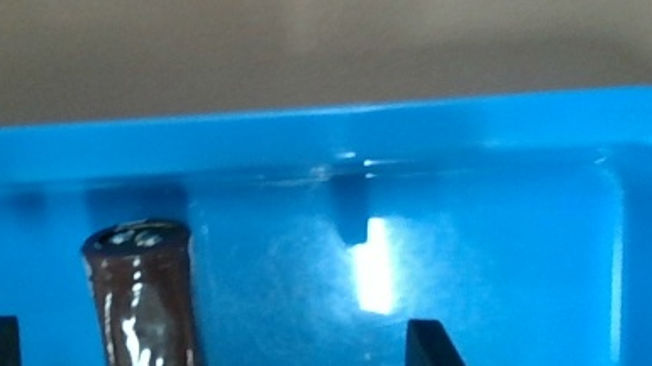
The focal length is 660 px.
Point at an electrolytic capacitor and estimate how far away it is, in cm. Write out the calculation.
Position in the image: (149, 343)
Opposite edges: (105, 354), (199, 337)
Size in the image = √((199 - 105)² + (354 - 337)²) = 96 px
Actual size ≈ 2.5 cm
Distance from the camera = focal length · actual size / size in the image = 660 · 2.5 / 96 = 17.2 cm
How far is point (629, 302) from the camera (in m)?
0.192
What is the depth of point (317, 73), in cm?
18.8
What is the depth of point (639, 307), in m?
0.188
